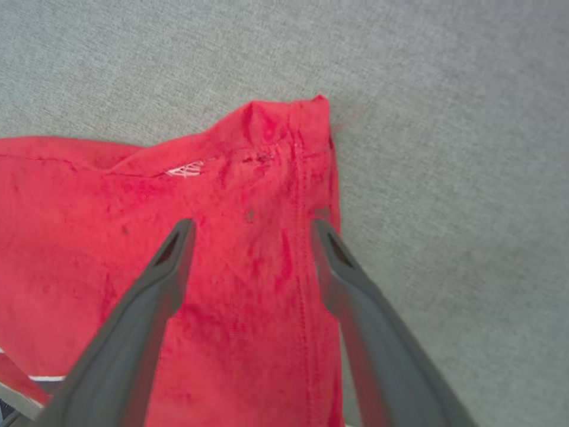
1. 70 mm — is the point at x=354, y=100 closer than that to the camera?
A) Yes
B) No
B
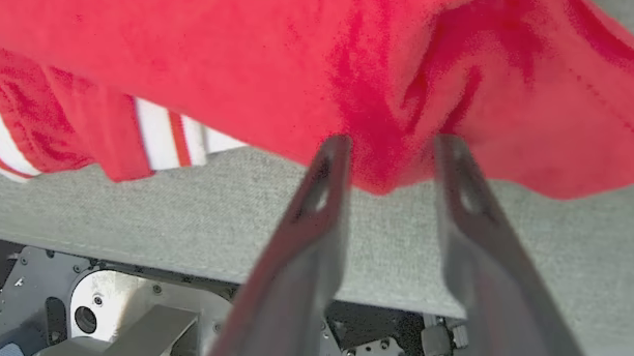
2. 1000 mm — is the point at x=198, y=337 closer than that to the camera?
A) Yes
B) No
A
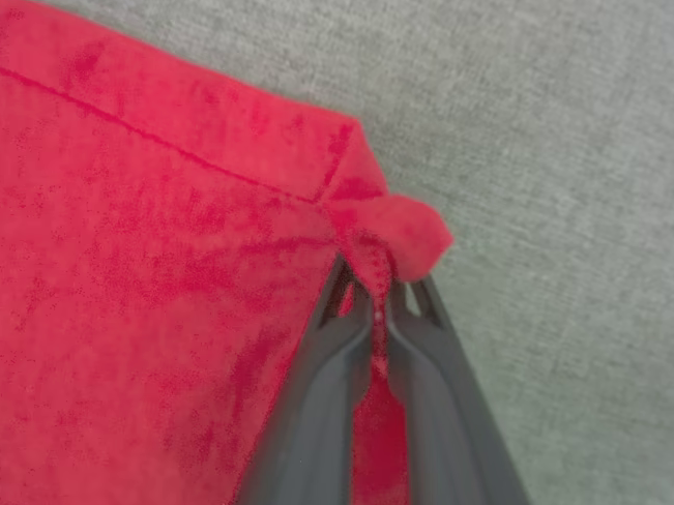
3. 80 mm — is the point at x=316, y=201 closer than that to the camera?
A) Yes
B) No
B
